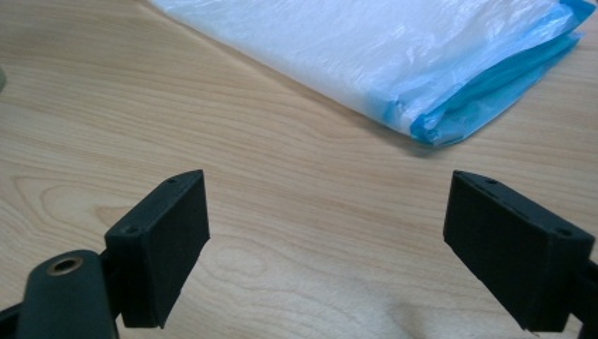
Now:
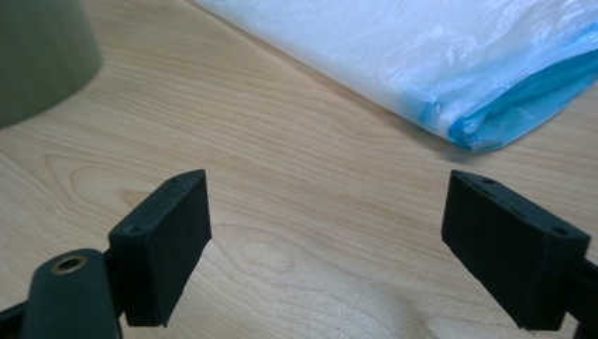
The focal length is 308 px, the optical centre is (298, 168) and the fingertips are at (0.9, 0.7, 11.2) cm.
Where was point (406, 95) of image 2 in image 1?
[370, 95]
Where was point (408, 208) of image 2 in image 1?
[375, 205]
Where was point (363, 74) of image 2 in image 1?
[329, 77]
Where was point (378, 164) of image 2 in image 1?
[346, 164]
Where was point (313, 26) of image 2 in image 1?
[281, 30]
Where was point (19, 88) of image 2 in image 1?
out of view
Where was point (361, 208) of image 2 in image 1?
[331, 208]
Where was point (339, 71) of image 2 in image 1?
[306, 75]
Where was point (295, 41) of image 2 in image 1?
[263, 47]
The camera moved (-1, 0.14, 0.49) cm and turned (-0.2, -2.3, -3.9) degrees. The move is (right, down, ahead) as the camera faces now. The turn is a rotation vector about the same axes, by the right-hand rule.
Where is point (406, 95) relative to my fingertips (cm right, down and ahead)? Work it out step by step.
In image 1: (370, 95)
Lens distortion: small
With the camera's turn undone = (370, 95) rotated by (0.2, 2.3, 3.9) degrees = (388, 99)
Shift in x = 388 - 406 = -18 px
Pixels from centre = 388 - 298 = 90 px
Depth = (focal length * move right - pixels from centre * move ahead) / shift = (308 * (-1) - 90 * 0.49) / (-18) = (-308 - 44.1) / (-18) = -352.1 / (-18) = 19.6 cm
Right of the camera = (x - centre x) * depth / focal length = (406 - 298) * 19.6 / 308 = 6.9 cm
Down from the camera = (y - centre y) * depth / focal length = (95 - 168) * 19.6 / 308 = -4.6 cm
Offset = (right, down, depth) - fingertips = (6.9, -4.6, 19.6) - (0.9, 0.7, 11.2) = (6.0, -5.3, 8.4) cm
If I closed now, would that point be between the fingertips? no
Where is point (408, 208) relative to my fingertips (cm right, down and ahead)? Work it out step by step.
In image 1: (375, 205)
Lens distortion: small
With the camera's turn undone = (375, 205) rotated by (0.2, 2.3, 3.9) degrees = (386, 210)
Shift in x = 386 - 408 = -22 px
Pixels from centre = 386 - 298 = 88 px
Depth = (focal length * move right - pixels from centre * move ahead) / shift = (308 * (-1) - 88 * 0.49) / (-22) = (-308 - 43.12) / (-22) = -351.12 / (-22) = 16.0 cm
Right of the camera = (x - centre x) * depth / focal length = (408 - 298) * 16.0 / 308 = 5.7 cm
Down from the camera = (y - centre y) * depth / focal length = (208 - 168) * 16.0 / 308 = 2.1 cm
Offset = (right, down, depth) - fingertips = (5.7, 2.1, 16.0) - (0.9, 0.7, 11.2) = (4.8, 1.4, 4.8) cm
If I closed now, would that point be between the fingertips? no
